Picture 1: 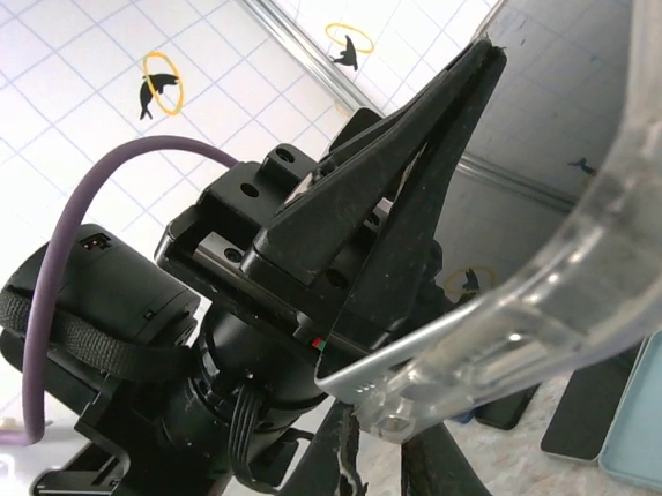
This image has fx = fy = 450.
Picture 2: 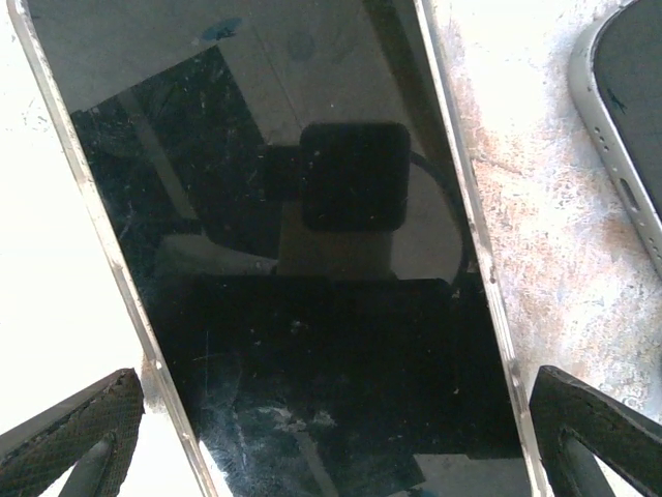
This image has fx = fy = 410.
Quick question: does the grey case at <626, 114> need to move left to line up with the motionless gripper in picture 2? yes
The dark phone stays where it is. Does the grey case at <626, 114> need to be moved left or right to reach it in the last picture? left
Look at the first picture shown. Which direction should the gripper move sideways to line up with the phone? right
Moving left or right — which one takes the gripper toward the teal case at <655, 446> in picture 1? right
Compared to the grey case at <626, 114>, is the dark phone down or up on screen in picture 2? down
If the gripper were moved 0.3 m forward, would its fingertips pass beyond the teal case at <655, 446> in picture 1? yes
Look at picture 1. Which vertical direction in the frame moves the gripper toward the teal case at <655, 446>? down
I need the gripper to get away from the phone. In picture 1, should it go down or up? up
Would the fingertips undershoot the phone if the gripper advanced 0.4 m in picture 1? no
